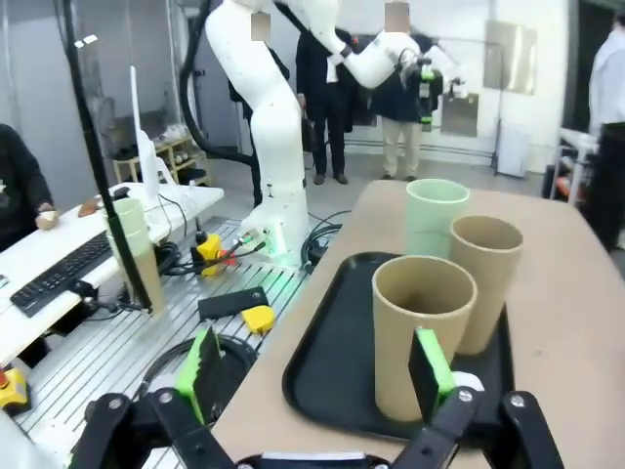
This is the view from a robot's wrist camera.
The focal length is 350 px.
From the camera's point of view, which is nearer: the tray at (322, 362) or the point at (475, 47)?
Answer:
The tray at (322, 362)
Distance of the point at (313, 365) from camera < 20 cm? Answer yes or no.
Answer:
No
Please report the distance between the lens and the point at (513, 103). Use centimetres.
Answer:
325.6 cm
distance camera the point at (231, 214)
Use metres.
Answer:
2.884 m
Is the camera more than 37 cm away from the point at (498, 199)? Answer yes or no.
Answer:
Yes
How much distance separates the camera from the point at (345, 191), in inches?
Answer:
127.6 in
